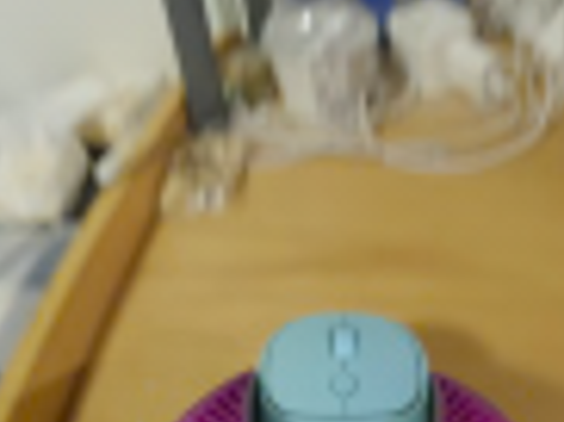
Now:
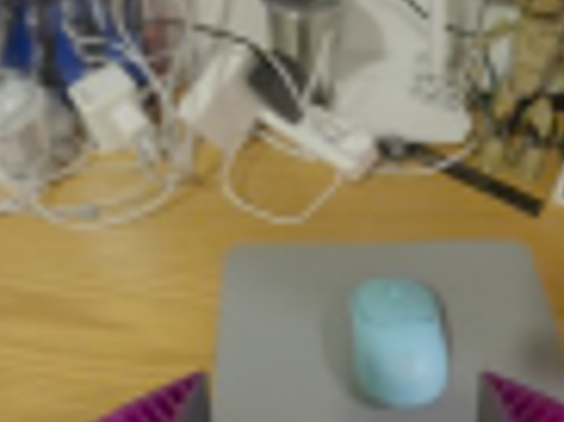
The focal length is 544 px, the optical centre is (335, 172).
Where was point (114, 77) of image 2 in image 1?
[440, 11]
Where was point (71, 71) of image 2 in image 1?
[380, 4]
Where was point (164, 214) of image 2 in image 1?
[528, 157]
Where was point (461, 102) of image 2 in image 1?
out of view
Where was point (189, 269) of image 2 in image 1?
out of view
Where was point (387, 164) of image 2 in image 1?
out of view
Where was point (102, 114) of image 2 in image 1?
[438, 48]
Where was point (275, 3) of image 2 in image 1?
out of view
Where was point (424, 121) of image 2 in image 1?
out of view
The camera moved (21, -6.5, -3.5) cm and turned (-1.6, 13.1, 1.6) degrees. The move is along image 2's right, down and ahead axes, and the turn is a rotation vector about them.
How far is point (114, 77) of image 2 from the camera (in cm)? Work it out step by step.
Match in image 1: (440, 11)
Lens distortion: too large to triangulate
Depth by eye: about 52.1 cm
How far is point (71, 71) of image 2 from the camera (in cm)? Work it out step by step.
Match in image 1: (380, 4)
Lens distortion: too large to triangulate
Depth by eye: about 54.0 cm
